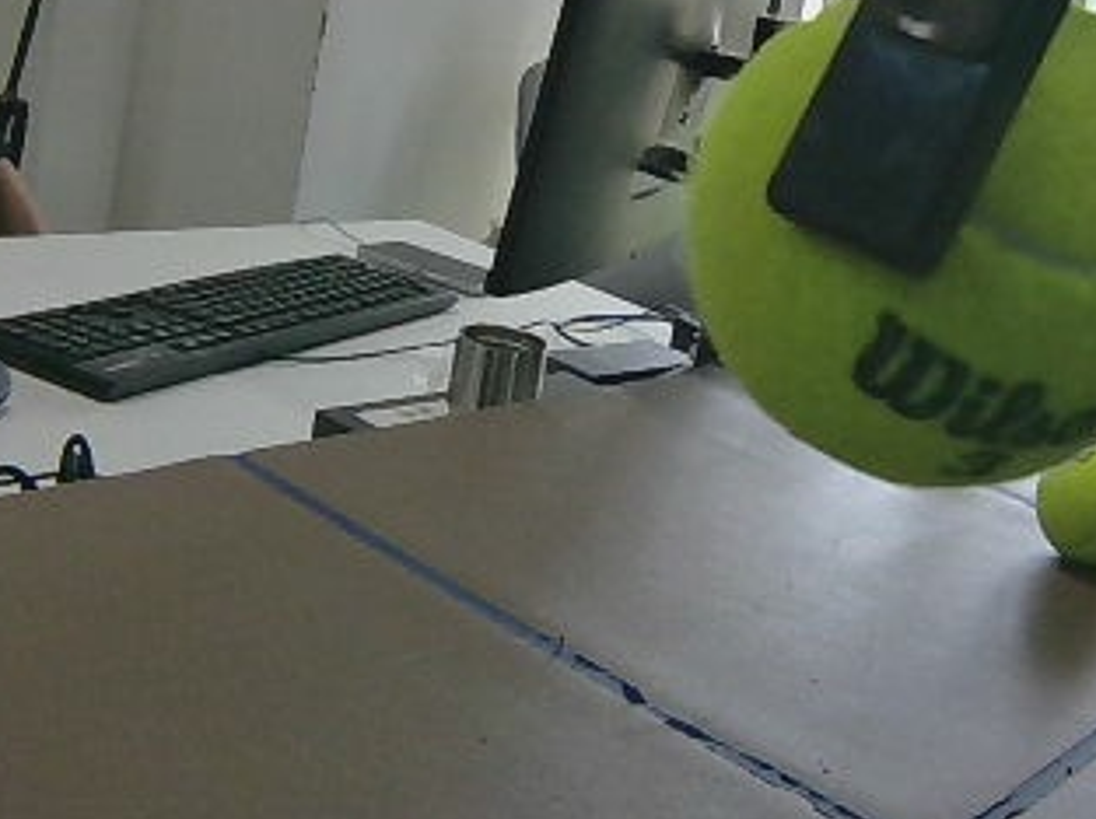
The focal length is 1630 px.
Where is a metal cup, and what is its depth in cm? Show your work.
Location: (498, 362)
Edges: (453, 365), (540, 365)
Size in the image = 540 - 453 = 87 px
Actual size: about 5.4 cm
Distance = focal length * actual size / size in the image = 1630 * 5.4 / 87 = 101.2 cm
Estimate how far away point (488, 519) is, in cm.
78.5
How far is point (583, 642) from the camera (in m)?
0.68
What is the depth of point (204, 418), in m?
1.11
